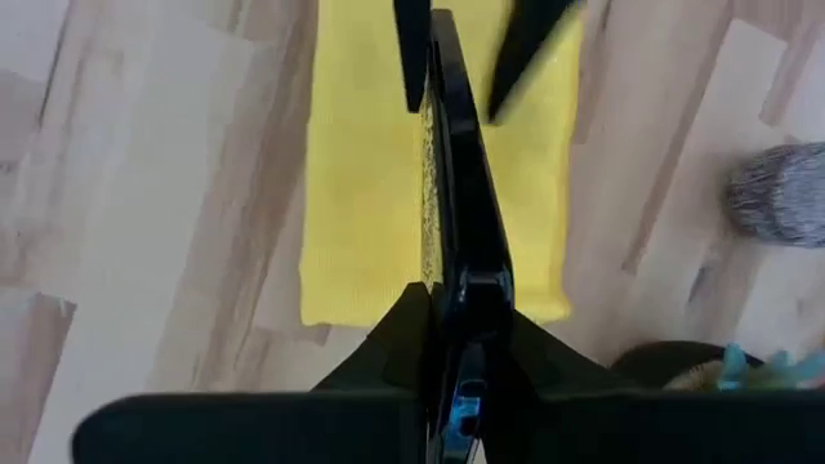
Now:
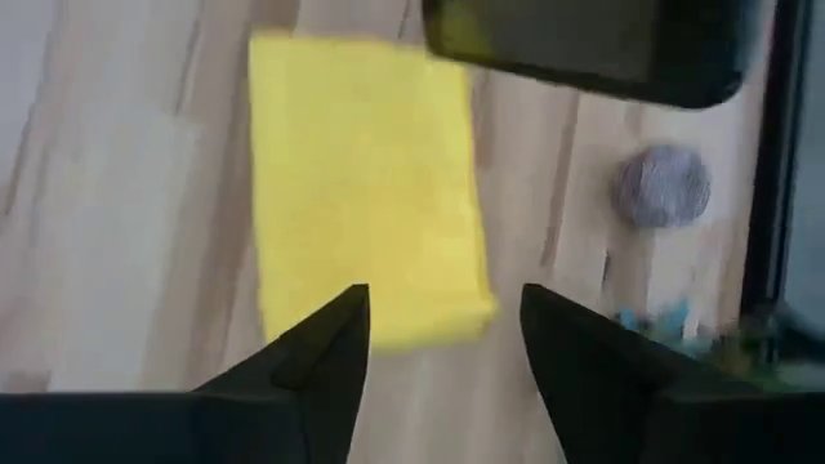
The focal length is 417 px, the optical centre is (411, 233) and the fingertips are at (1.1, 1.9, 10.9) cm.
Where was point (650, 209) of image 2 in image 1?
[777, 222]
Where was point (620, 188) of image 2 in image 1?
[739, 192]
